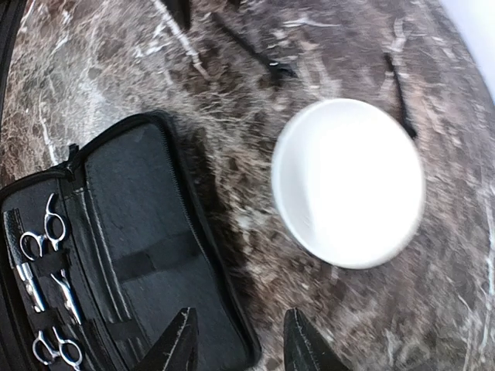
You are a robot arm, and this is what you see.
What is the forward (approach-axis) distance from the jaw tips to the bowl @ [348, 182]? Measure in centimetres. about 8.8 centimetres
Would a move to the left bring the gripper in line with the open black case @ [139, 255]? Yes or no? yes
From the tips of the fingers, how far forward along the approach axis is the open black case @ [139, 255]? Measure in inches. about 3.3 inches
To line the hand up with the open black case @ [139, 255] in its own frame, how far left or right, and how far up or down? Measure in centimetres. 7.7 centimetres to the left, then 4.1 centimetres down
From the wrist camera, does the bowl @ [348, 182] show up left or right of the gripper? right
